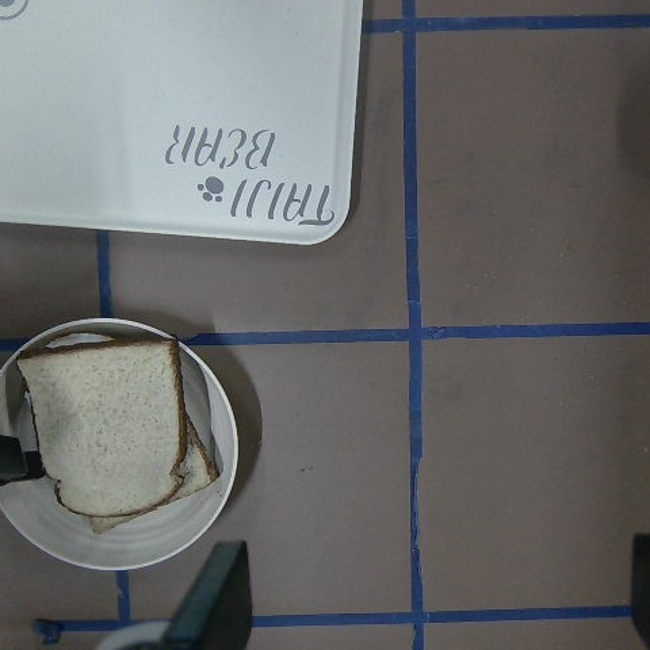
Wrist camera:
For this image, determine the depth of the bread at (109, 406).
18.3 in.
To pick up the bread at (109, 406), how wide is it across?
4.1 in.
